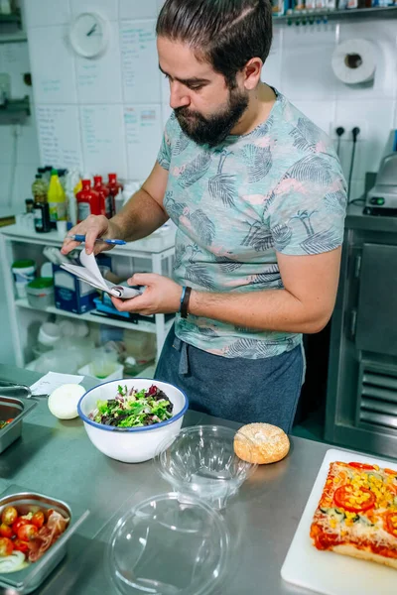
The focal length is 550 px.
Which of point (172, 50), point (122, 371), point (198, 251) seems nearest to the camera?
point (172, 50)

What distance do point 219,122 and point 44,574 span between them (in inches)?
37.2

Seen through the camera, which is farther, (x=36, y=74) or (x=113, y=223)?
(x=36, y=74)

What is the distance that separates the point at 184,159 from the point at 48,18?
198cm

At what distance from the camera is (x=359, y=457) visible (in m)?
1.09

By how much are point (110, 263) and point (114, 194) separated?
36 cm

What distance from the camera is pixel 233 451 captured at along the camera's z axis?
1071 mm

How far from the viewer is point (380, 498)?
3.00 feet

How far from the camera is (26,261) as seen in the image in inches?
115

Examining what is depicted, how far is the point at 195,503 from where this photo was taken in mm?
940

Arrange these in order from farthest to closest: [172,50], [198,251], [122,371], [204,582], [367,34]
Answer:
[122,371] → [367,34] → [198,251] → [172,50] → [204,582]

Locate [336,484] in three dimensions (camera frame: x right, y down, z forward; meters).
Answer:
(0.24, 0.33, 0.96)

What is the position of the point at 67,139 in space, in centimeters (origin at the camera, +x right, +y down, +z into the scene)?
(-72, -88, 302)

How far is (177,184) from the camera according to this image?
1.41 m

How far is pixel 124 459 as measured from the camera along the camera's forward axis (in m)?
1.07

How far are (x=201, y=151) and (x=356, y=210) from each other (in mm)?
1058

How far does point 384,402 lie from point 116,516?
5.50ft

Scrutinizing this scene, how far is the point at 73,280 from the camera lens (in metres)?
2.72

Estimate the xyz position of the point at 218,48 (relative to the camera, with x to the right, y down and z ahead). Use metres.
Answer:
(0.04, -0.51, 1.11)

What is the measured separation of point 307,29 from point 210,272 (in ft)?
5.09

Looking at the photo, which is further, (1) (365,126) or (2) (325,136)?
(1) (365,126)

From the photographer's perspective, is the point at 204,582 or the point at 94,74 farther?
the point at 94,74

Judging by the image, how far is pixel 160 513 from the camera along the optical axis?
929 mm
